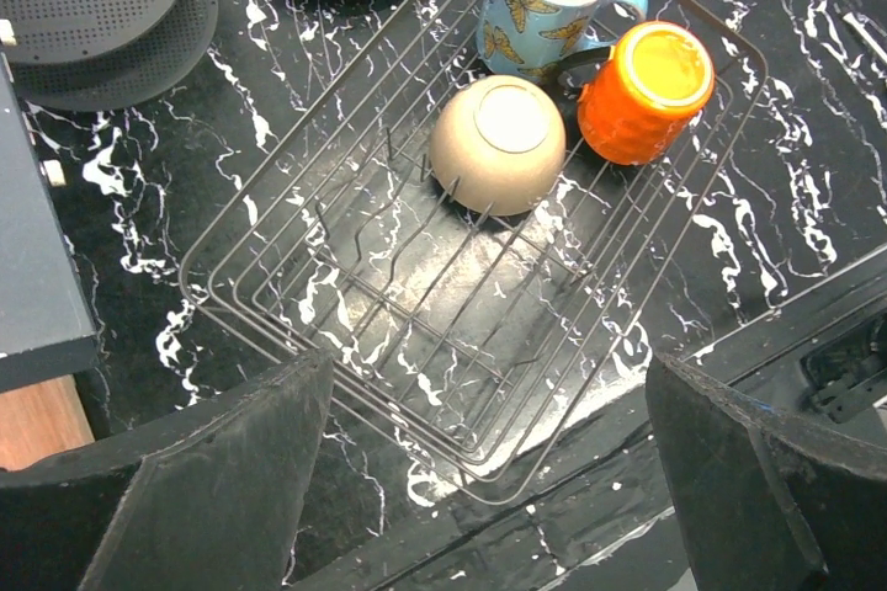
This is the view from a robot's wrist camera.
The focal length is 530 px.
Could a parallel gripper set to 3.2 cm close around the small orange cup? (Y/N)

N

need width of the bowl
Round it.

approximately 10 cm

the rack at (473, 308) vs the bowl, which is further away

the rack

